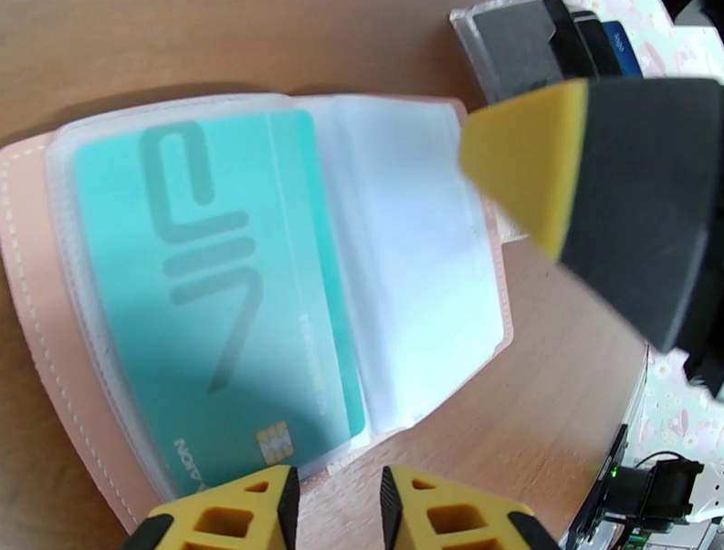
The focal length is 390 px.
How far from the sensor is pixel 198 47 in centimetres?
7.9

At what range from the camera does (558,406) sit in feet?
0.678

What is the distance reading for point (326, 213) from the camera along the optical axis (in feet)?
0.305

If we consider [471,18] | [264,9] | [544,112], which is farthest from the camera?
[471,18]

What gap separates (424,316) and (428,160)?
0.049 metres

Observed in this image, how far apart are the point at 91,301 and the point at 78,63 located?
0.189 ft

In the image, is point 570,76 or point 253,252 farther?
point 570,76

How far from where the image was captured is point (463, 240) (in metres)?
0.130

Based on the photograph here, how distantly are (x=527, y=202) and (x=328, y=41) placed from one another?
8.0 centimetres

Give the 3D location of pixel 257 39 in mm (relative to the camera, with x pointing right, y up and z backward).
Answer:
(-29, 66, -89)

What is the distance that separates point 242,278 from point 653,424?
0.760 metres

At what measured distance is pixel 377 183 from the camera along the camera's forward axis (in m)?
0.106

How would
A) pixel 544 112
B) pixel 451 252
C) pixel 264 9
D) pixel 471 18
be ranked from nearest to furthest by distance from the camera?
pixel 544 112
pixel 264 9
pixel 451 252
pixel 471 18

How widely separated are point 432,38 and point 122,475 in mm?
183

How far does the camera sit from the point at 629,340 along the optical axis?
1.174 ft

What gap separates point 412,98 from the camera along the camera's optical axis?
0.403 ft

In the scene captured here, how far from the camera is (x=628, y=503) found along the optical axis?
0.297 metres

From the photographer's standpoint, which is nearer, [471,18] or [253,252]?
[253,252]

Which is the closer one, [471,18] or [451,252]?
[451,252]

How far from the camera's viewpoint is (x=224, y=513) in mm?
64

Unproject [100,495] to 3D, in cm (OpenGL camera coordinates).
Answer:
(-6.1, -5.1, -6.1)

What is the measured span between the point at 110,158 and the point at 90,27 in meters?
0.043

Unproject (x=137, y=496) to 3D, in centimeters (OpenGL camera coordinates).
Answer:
(-5.3, -5.2, -6.7)
